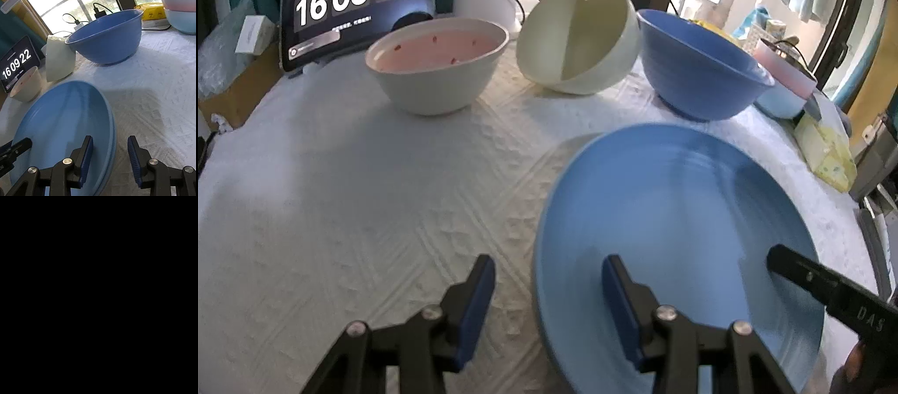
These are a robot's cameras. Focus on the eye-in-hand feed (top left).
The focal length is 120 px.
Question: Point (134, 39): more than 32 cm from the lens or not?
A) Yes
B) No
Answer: B)

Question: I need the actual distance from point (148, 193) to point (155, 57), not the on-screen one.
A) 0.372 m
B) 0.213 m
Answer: B)

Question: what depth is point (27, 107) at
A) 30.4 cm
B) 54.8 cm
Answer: A)

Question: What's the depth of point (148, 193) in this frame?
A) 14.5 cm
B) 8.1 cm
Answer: B)

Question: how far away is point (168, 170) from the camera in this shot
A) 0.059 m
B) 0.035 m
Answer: A)

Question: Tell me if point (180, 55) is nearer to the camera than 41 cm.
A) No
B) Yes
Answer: B)

